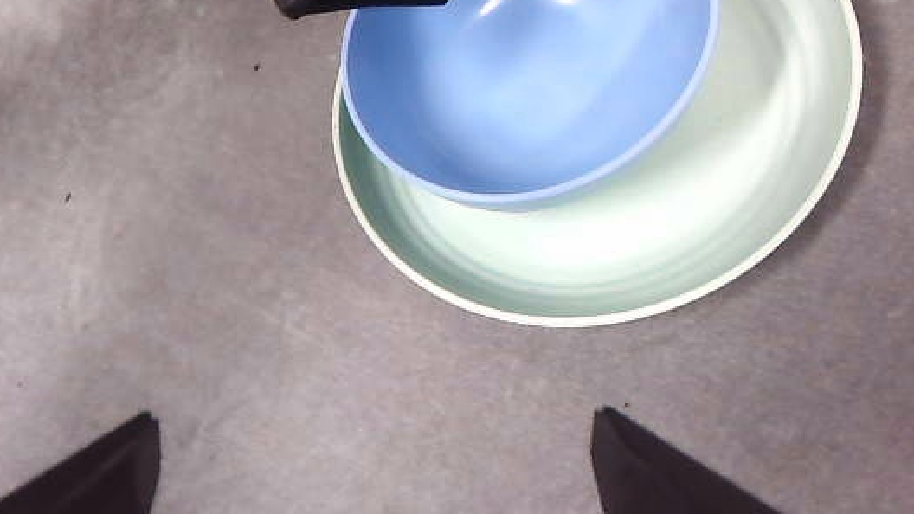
Measured along the approach axis, the fingertips are short of the green plate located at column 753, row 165 by 18.3 centimeters.
Measured along the approach axis, the fingertips are short of the blue bowl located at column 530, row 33 by 25.4 centimeters.
The sideways correction needed to align the end effector with the green plate is 14.2 centimeters to the right.
Relative to my fingers, the blue bowl is on my right.
The up/down offset of the blue bowl from the tool axis, in the gripper's frame, is 3.6 centimeters up.
